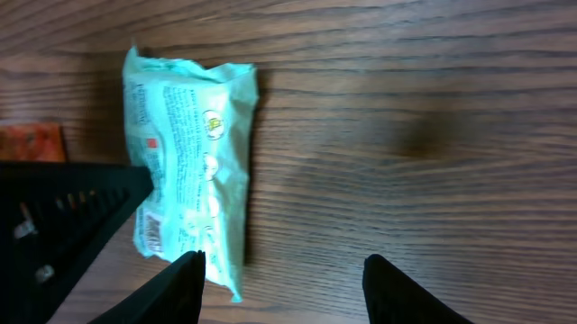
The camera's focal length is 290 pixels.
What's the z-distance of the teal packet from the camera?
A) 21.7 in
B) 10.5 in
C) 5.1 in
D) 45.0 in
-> C) 5.1 in
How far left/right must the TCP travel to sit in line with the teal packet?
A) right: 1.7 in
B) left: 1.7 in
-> B) left: 1.7 in
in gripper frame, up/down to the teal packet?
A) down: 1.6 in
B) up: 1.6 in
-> B) up: 1.6 in
